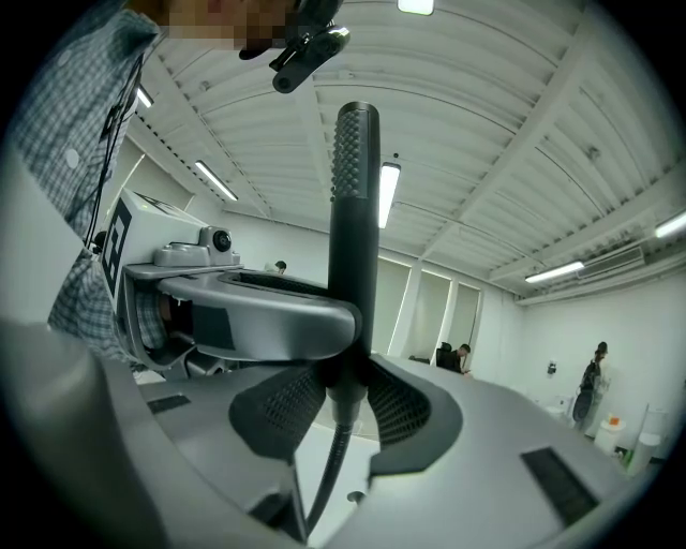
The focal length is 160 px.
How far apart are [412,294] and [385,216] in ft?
6.422

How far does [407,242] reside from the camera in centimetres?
329.9

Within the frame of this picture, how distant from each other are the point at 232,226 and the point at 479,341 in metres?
7.060

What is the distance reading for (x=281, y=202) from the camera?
10.684 feet

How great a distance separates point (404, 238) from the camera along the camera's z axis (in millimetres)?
3173

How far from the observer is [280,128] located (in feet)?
4.880

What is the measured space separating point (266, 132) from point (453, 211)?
9.134 ft

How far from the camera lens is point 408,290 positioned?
3.399 m

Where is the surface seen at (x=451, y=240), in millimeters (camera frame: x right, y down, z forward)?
(1936, -593, 2643)

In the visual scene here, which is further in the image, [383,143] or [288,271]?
[288,271]

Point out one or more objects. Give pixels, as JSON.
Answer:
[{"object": "dark hose", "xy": [331, 470]}]

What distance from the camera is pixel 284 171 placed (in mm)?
2264

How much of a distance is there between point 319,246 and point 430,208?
8.057ft

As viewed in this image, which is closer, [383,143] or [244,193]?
[383,143]

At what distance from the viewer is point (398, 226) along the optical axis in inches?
112.97

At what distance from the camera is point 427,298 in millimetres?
3333

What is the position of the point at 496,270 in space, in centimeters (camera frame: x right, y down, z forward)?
(326.5, -4.7, 276.3)

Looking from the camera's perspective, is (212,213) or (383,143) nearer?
(383,143)
